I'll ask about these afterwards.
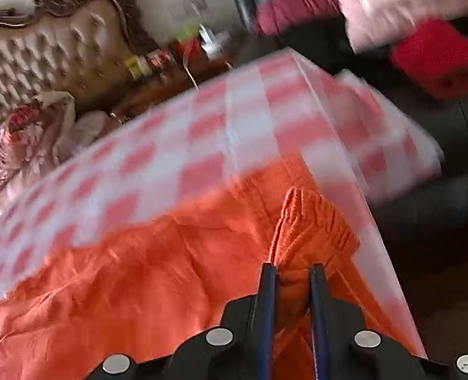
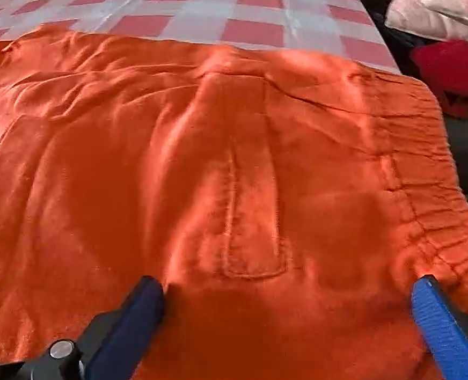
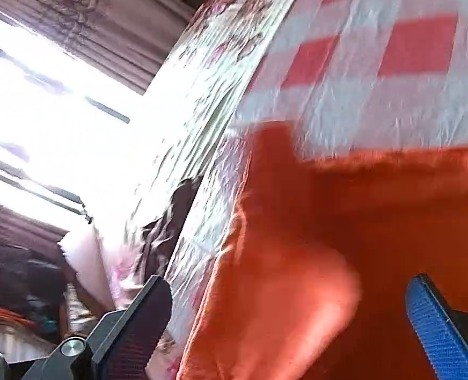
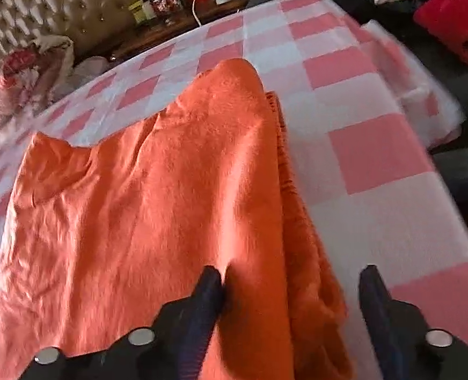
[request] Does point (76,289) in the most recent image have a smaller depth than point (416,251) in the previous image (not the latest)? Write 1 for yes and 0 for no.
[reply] 0
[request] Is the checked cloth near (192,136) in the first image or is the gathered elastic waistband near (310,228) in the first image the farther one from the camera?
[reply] the checked cloth
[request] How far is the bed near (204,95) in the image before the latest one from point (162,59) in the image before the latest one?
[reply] 169.4 centimetres
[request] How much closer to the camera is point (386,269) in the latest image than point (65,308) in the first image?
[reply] 13.8 centimetres
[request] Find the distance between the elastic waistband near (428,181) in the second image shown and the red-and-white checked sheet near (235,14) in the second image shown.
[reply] 26.7 centimetres
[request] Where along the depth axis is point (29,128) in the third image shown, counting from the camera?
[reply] 258.6 centimetres
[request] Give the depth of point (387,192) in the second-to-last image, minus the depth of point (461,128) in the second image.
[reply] -43.7 centimetres
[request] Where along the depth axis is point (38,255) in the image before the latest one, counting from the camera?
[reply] 192.9 centimetres
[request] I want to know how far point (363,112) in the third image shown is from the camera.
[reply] 20.5 centimetres
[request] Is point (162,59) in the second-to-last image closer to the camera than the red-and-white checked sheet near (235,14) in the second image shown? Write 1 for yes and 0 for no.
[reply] 0
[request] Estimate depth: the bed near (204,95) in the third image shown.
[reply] 108.6 centimetres
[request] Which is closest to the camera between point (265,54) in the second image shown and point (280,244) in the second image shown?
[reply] point (280,244) in the second image shown
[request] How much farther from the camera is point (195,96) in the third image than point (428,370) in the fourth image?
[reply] 110.9 centimetres
